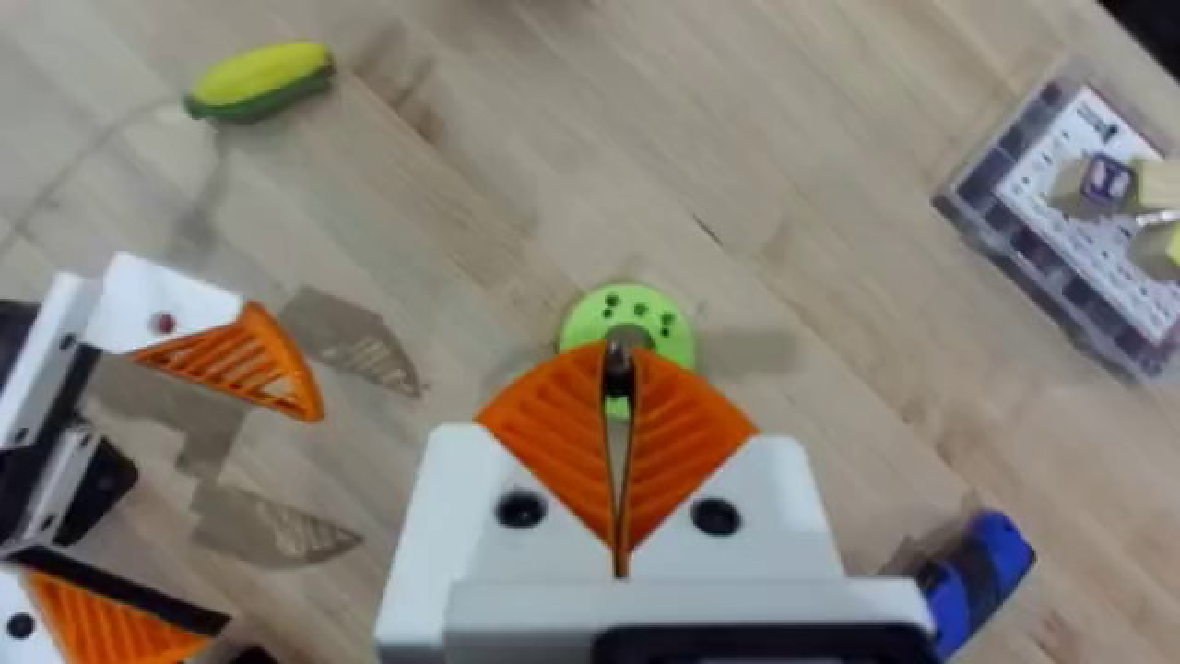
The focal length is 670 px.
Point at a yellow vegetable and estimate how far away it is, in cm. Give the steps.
Position in the image: (262, 82)
Opposite edges: (185, 107), (332, 58)
Span in the image = sqrt((332 - 185)^2 + (107 - 58)^2) = 155 px
Actual span ≈ 9.9 cm
Distance from the camera = focal length * actual span / span in the image = 670 * 9.9 / 155 = 42.8 cm
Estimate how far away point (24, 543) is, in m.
0.271
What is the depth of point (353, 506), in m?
0.452
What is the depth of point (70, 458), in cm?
27.8
